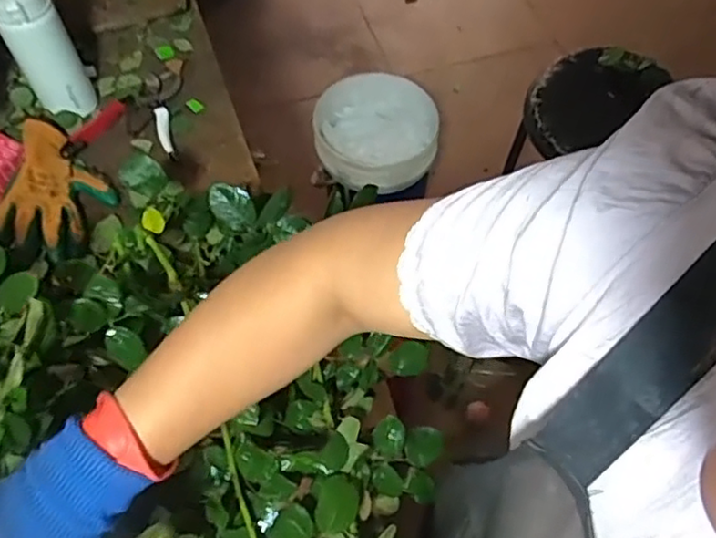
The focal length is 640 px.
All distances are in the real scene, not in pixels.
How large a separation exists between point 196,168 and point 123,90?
165 mm

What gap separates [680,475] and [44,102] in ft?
3.128

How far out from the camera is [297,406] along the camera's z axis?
660 millimetres

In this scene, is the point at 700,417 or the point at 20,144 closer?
the point at 700,417

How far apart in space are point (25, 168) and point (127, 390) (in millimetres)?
579

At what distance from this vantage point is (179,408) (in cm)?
41.2

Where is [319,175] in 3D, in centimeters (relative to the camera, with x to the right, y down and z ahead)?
(-9.4, -23.5, 168.3)

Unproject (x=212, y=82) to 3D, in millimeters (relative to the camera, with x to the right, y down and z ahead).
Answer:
(-215, -279, 1024)

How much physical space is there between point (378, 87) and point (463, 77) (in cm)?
65.0

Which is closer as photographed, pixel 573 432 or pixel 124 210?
pixel 573 432

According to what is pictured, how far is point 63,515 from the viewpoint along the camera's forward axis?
397 millimetres

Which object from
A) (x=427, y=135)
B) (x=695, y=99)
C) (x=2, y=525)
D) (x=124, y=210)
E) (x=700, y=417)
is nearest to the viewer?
(x=700, y=417)

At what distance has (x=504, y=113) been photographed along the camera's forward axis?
2088mm

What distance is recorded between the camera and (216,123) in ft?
3.225

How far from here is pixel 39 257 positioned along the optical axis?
2.712 ft

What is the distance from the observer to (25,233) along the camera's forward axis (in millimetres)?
832

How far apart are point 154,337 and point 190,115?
0.419 metres

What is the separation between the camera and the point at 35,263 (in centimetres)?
82.4

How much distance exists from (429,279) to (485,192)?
55mm

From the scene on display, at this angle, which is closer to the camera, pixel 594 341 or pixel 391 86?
pixel 594 341

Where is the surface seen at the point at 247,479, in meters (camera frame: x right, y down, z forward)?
(-0.104, 0.201, 0.607)

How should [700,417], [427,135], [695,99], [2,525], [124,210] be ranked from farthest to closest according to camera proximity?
[427,135], [124,210], [2,525], [695,99], [700,417]

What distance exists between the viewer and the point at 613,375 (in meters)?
0.244
